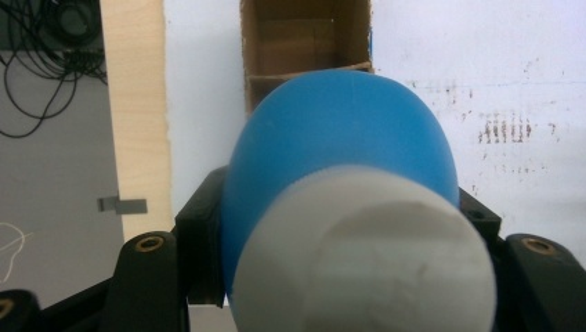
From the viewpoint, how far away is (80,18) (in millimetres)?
1001

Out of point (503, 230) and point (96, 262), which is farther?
point (96, 262)

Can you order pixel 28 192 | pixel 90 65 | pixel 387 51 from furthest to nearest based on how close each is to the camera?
pixel 28 192 > pixel 90 65 > pixel 387 51

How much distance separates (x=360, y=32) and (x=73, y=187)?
48.53 inches

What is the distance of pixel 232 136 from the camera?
1.340 feet

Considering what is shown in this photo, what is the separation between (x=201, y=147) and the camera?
41.1 cm

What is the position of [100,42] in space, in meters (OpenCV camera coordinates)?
(-0.654, -0.422, 1.012)

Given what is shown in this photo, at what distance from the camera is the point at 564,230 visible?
1.379 ft

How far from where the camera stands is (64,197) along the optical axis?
1.11 metres

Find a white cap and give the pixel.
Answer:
[366,255]

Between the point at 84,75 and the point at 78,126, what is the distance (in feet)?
0.61

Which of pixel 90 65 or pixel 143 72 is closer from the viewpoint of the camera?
pixel 143 72

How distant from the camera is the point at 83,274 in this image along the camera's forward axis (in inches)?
45.09

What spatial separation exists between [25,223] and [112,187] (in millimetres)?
367

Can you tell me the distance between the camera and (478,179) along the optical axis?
410mm

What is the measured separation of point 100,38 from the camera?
1.01 metres

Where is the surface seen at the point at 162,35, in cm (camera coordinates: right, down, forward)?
(-17.4, -17.5, 39.9)

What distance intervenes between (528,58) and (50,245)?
1.51 metres
